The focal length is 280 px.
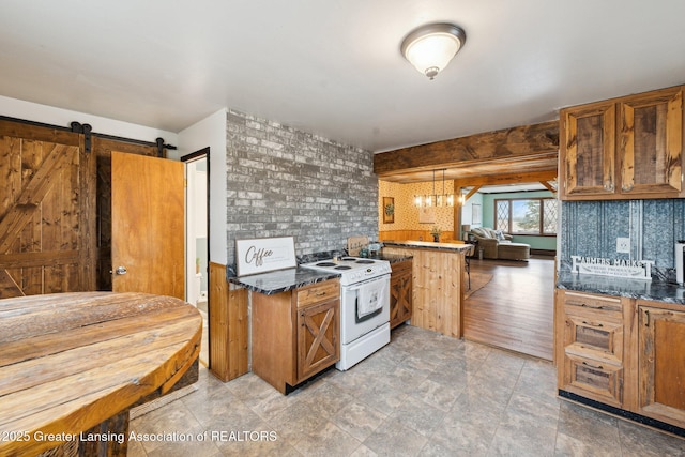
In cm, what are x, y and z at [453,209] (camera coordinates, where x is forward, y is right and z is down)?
(810, 316, -55)

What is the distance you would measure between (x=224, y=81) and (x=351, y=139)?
5.90 feet

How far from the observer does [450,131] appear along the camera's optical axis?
10.5ft

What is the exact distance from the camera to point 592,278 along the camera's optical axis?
2420 mm

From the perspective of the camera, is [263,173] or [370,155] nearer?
[263,173]

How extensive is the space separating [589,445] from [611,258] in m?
1.60

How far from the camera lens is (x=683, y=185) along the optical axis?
6.82 feet

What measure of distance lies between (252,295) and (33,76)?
2.26 meters

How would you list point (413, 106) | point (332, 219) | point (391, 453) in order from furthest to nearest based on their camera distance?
point (332, 219), point (413, 106), point (391, 453)

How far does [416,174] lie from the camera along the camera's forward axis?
5.51 m

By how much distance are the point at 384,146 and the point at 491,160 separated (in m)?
1.35

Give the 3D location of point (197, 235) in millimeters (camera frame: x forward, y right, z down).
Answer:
(4832, -2465, 127)

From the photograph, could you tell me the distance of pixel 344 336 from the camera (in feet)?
8.78

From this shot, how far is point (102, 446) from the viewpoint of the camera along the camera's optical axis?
106cm

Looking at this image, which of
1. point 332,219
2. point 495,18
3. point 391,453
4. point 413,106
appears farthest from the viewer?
point 332,219

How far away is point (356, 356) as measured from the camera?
2.79 meters

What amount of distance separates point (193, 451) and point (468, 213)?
10.3 metres

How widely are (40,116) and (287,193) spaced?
2177mm

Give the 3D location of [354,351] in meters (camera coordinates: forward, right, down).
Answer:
(2.76, 0.12, 1.20)

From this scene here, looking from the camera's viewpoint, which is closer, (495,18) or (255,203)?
(495,18)

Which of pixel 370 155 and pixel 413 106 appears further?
pixel 370 155

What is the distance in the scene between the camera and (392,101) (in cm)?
242

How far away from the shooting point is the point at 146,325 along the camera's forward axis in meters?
1.09
